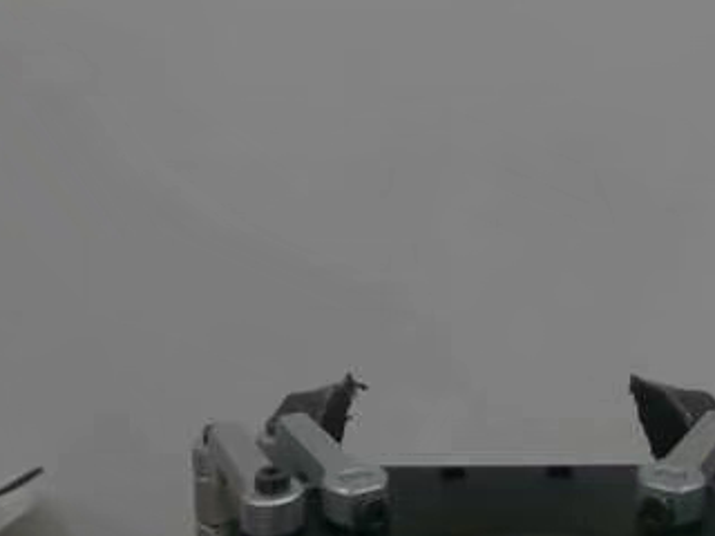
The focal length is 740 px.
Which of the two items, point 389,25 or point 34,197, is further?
point 34,197

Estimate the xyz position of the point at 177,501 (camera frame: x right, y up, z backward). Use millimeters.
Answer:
(-154, -204, -683)

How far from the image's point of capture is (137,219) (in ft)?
2.142

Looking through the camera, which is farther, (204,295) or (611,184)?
(204,295)

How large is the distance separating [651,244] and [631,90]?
13.0cm

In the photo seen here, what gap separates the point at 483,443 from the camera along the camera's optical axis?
2.095 ft

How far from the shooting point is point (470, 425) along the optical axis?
0.638 metres

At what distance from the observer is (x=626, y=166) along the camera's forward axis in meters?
0.588

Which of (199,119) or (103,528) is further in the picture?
(103,528)

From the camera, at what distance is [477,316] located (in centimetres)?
62.4

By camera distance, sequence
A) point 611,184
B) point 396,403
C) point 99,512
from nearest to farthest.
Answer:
point 611,184 → point 396,403 → point 99,512

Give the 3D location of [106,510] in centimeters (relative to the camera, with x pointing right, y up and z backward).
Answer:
(-21.8, -21.3, -69.5)

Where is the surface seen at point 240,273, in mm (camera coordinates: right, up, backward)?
(-97, -4, -647)

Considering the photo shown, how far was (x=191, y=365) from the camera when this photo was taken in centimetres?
66.4

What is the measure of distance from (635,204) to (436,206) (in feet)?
0.550

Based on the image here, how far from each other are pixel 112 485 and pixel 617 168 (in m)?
0.519

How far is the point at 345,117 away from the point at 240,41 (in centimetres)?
10.8

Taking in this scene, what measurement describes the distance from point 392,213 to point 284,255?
3.87 inches

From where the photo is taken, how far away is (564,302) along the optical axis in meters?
0.612

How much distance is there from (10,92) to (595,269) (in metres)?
0.517

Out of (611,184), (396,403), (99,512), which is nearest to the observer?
(611,184)

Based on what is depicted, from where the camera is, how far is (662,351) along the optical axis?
1.989 ft

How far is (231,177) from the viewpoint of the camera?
0.636 m
